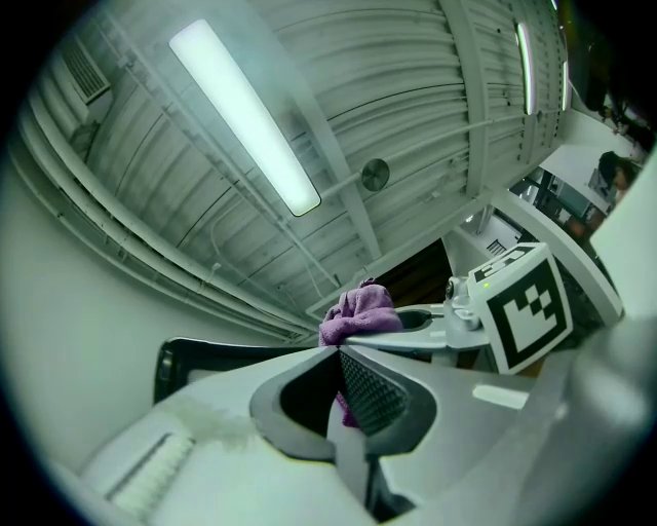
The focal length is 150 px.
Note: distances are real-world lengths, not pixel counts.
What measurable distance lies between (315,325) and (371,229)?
149.6 centimetres

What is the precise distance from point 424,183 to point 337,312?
1.839 meters

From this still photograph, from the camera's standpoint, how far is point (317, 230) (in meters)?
1.427

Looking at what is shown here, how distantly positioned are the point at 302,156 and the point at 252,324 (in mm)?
1610

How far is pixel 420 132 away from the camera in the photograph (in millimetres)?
1017

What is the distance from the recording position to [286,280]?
1753 millimetres

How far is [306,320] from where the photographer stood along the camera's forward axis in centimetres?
206.5

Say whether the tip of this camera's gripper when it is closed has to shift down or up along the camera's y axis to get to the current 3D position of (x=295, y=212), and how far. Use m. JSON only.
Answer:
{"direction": "up", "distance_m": 0.378}

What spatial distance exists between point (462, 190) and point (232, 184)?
103.39 inches

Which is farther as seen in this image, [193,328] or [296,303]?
[296,303]

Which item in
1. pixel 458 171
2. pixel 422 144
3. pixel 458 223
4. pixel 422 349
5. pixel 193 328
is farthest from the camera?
pixel 458 223

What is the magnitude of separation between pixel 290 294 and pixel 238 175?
4.906 feet

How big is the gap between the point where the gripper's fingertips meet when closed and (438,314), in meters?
0.102

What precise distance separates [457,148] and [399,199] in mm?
954

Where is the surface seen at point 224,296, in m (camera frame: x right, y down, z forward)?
(-0.929, 0.241, 1.145)

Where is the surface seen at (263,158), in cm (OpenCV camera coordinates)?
(-33.6, -51.8, 61.1)

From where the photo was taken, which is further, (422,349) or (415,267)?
(415,267)

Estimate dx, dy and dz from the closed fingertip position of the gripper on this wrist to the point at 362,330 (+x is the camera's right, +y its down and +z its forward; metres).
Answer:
(0.019, 0.006, 0.032)

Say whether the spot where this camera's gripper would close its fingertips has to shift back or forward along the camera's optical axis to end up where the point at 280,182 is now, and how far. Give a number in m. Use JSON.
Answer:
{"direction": "forward", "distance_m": 0.610}

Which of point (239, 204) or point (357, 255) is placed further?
point (357, 255)

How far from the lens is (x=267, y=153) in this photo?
60.1cm

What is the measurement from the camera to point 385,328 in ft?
0.447

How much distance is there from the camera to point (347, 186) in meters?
1.009

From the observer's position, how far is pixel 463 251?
1722 mm

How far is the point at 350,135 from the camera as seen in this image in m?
0.937

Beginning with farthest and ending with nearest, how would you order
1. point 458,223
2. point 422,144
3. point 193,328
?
point 458,223, point 193,328, point 422,144

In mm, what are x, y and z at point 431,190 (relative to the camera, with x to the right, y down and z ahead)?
(1103, -880, 1496)
